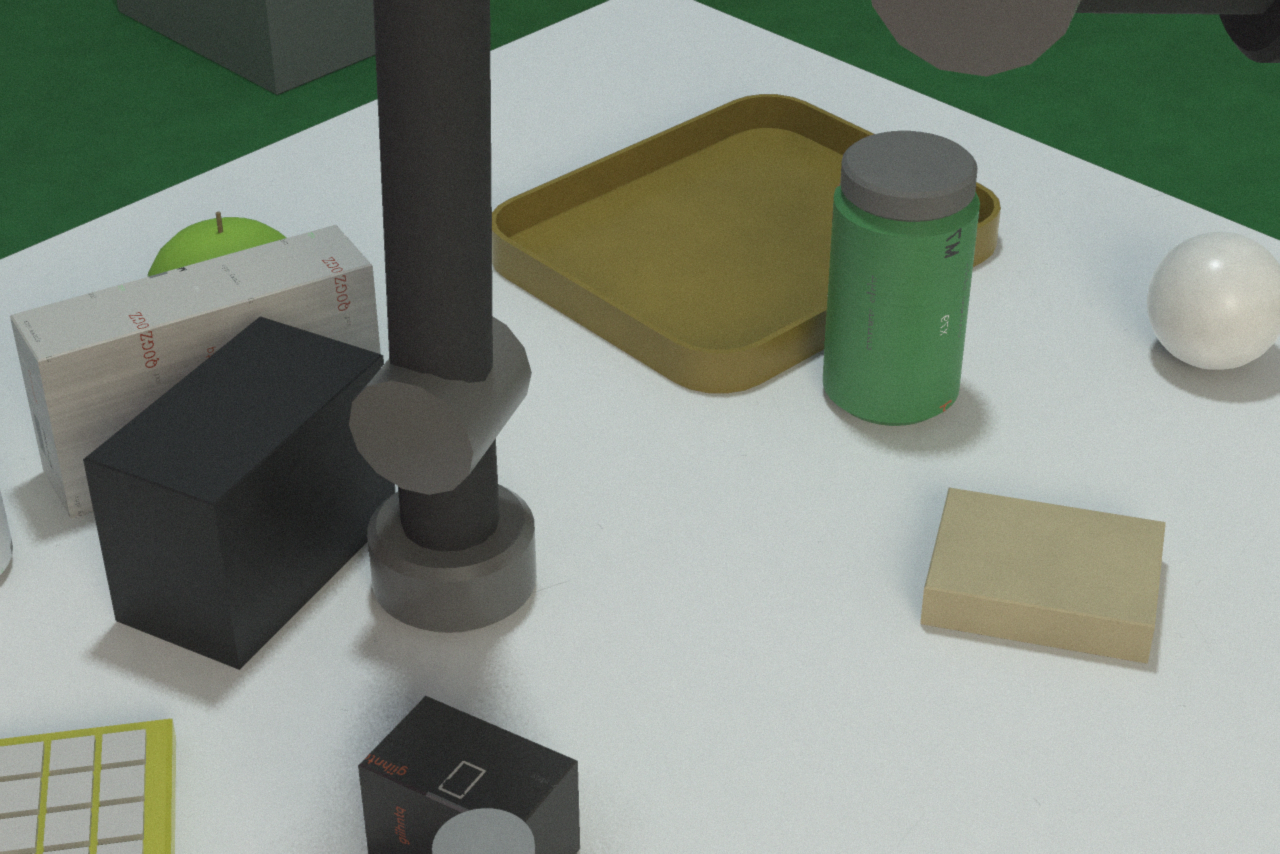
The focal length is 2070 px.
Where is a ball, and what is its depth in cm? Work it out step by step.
Location: (1216, 300)
Edge pixels: (1213, 232), (1213, 369)
Size in pixels = 369 - 232 = 137 px
True size ≈ 6.5 cm
Distance = focal length · true size / size in pixels = 2070 · 6.5 / 137 = 98.2 cm
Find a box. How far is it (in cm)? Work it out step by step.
Location: (463, 776)
Edge pixels: (359, 774), (577, 774)
Size in pixels = 577 - 359 = 218 px
True size ≈ 7.7 cm
Distance = focal length · true size / size in pixels = 2070 · 7.7 / 218 = 73.1 cm
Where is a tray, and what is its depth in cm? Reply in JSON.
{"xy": [699, 241], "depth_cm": 110.6}
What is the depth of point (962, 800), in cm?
78.3
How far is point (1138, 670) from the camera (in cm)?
84.1
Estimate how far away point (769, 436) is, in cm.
97.0
